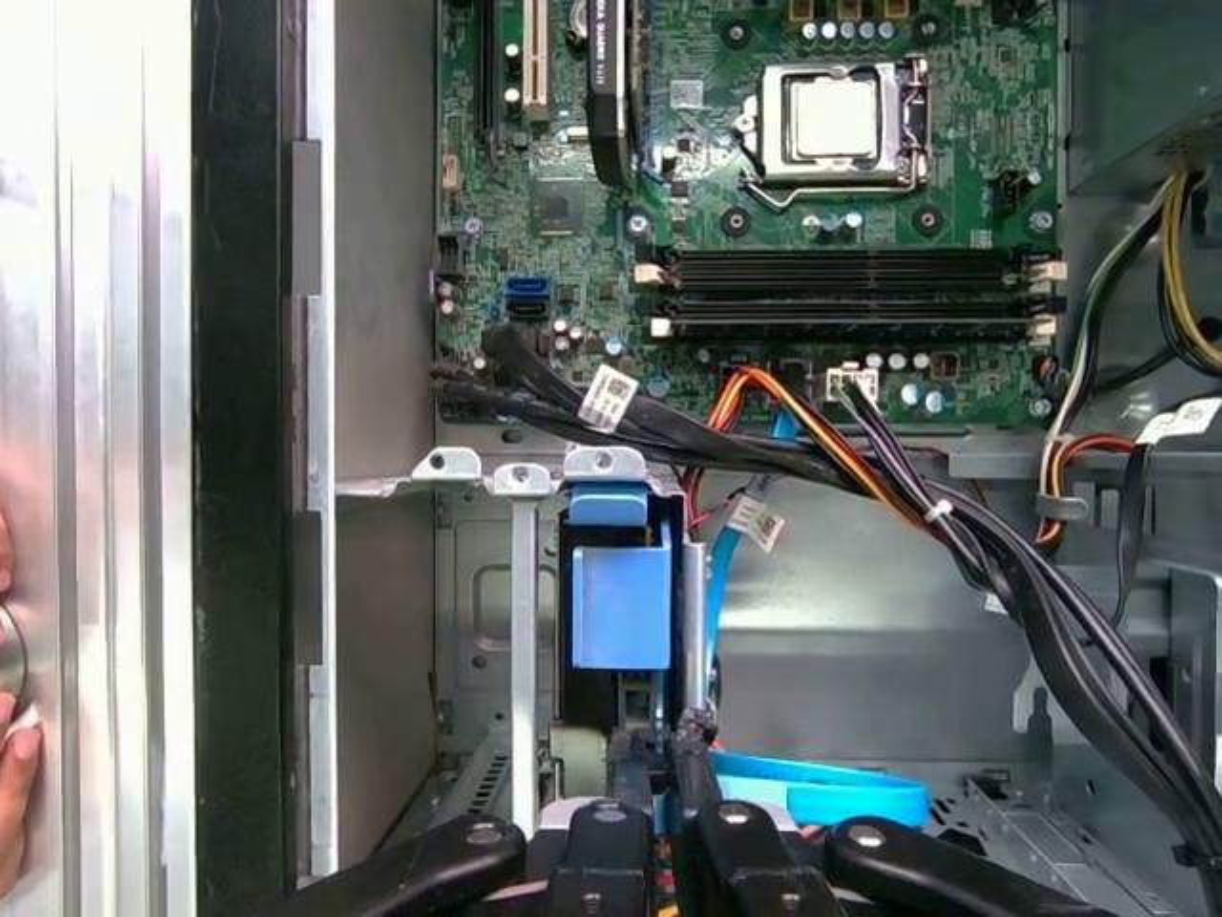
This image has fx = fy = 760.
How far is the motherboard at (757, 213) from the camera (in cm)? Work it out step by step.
Real size ~ 24.5 cm
Edge pixels: (438, 213), (1056, 213)
Size in the image = 1056 - 438 = 618 px
Depth = focal length * real size / size in the image = 760 * 24.5 / 618 = 30.1 cm
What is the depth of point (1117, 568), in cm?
22.7
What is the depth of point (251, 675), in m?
0.150
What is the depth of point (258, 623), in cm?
14.9
